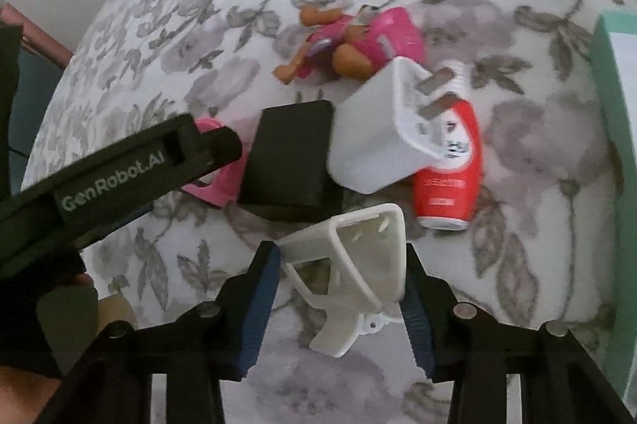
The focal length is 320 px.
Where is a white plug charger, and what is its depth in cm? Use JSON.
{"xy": [385, 136], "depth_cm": 10.2}
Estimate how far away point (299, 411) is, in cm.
11.8
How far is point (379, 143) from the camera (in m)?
0.105
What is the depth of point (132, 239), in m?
0.201
